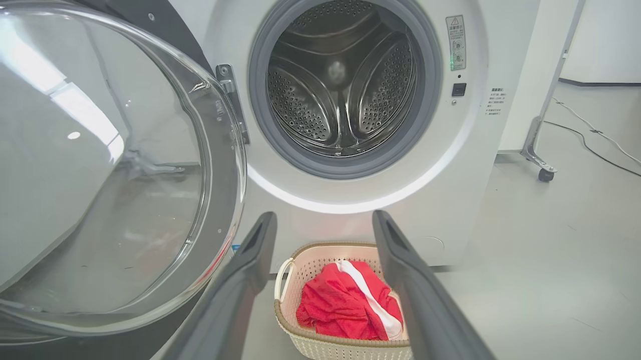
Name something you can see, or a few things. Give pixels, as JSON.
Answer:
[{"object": "drum", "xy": [346, 85]}]

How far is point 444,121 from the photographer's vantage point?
44.7 cm

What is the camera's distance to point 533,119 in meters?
1.017

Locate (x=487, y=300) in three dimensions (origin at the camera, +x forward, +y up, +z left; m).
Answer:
(0.569, -0.288, -0.391)

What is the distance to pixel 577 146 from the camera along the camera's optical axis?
1.259m

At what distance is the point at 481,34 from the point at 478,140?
0.179 metres

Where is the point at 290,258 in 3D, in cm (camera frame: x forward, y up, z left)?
(52.9, -17.4, 6.4)

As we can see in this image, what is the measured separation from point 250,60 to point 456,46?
33.3 centimetres

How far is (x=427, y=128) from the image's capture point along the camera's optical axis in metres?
0.457

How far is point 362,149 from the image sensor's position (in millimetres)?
525

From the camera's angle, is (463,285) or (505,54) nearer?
(505,54)

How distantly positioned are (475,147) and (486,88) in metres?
0.109

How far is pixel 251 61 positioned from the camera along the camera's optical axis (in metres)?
0.404

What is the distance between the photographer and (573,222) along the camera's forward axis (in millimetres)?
782

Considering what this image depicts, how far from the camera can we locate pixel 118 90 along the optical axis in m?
0.214

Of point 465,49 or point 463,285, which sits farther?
point 463,285

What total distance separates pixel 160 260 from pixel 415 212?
0.465 meters
